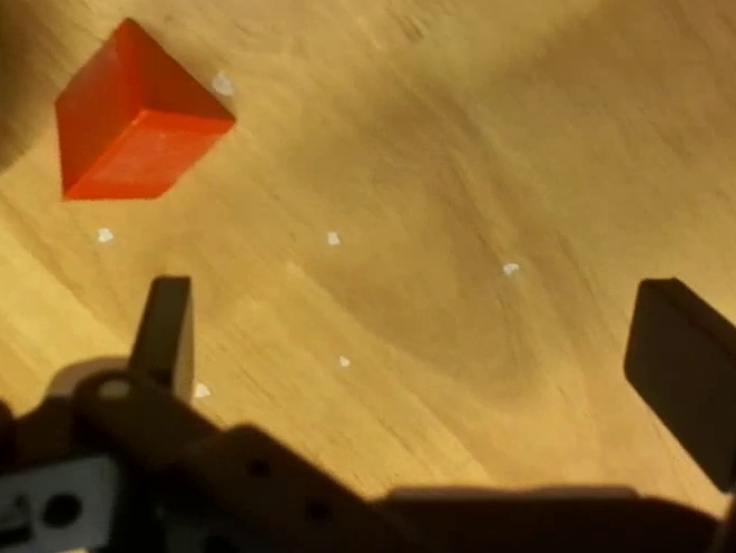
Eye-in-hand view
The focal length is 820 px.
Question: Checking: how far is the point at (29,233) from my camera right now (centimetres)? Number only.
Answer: 28.1

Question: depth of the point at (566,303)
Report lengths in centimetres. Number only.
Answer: 28.2

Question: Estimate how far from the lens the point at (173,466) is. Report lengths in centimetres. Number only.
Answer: 9.1

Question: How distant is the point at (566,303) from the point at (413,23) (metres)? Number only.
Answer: 0.107

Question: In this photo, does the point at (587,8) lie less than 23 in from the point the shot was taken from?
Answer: yes

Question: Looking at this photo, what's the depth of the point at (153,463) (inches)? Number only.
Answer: 3.7

